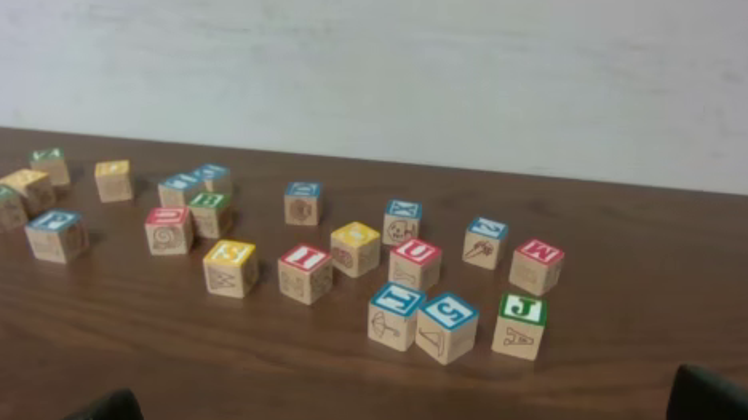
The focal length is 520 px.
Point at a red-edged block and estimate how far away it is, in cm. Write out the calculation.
Location: (416, 256)
Edges: (391, 260), (440, 267)
Apparent span = √((440 - 391)² + (267 - 260)²) = 49 px
Actual span ≈ 3.8 cm
Depth = focal length · actual span / apparent span = 520 · 3.8 / 49 = 40.3 cm
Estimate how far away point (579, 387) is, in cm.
33.1
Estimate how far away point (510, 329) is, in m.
0.343
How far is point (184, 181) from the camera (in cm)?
48.5
